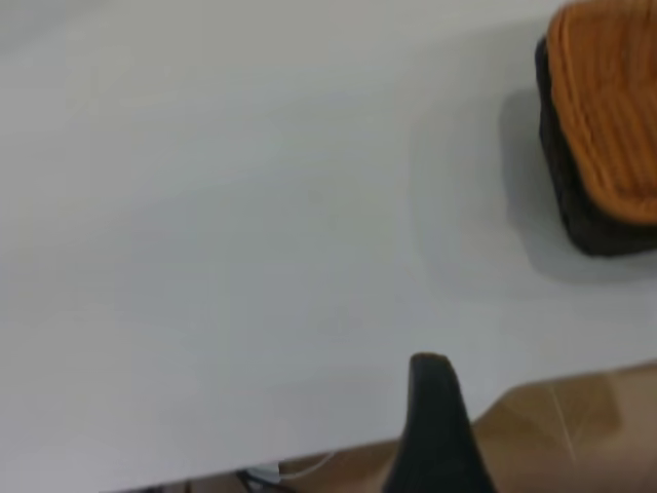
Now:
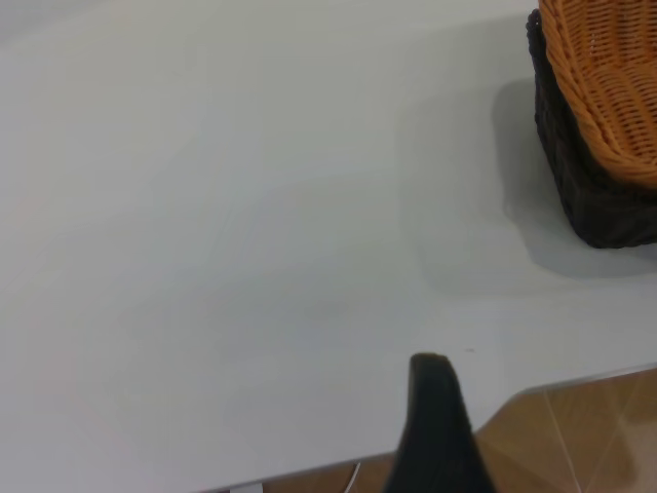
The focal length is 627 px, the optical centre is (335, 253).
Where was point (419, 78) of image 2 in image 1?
[433, 85]
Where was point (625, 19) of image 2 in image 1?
[629, 45]
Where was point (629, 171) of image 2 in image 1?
[619, 213]
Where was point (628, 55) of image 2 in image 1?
[631, 78]
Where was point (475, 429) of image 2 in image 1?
[473, 420]
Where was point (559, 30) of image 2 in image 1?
[565, 70]
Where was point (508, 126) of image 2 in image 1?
[515, 136]
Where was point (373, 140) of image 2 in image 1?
[388, 147]
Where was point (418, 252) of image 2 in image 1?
[428, 257]
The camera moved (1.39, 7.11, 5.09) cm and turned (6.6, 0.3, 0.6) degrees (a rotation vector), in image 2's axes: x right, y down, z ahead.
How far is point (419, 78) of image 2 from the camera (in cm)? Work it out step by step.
Match in image 1: (433, 85)
Lens distortion: small
Corrected for the turn = (433, 85) rotated by (-6.6, -0.3, -0.6) degrees = (426, 160)
Parallax in y = 160 - 78 = 82 px
Pixels from centre = 160 - 253 = -93 px
Depth = (focal length × move down - pixels from centre × move ahead) / parallax = (627 × 7.11 - (-93) × 5.09) / 82 = (4457.97 - (-473.37)) / 82 = 4931.34 / 82 = 60.1 cm
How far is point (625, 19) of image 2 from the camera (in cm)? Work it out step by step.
Match in image 1: (629, 45)
Lens distortion: small
Corrected for the turn = (629, 45) rotated by (-6.6, -0.3, -0.6) degrees = (614, 120)
Parallax in y = 120 - 19 = 101 px
Pixels from centre = 120 - 253 = -133 px
Depth = (focal length × move down - pixels from centre × move ahead) / parallax = (627 × 7.11 - (-133) × 5.09) / 101 = (4457.97 - (-676.97)) / 101 = 5134.94 / 101 = 50.8 cm
